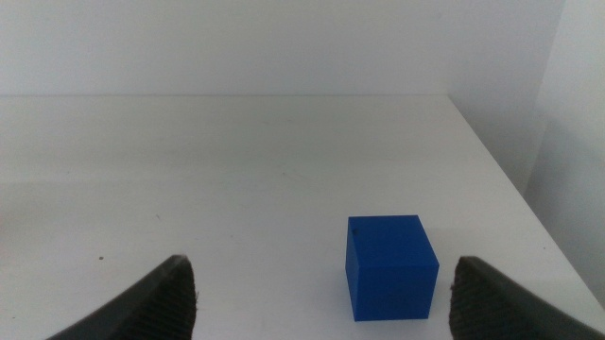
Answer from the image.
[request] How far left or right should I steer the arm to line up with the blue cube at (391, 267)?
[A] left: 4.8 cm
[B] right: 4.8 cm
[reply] [B]
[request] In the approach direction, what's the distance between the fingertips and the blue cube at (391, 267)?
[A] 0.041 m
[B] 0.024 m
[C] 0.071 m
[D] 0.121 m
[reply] [D]
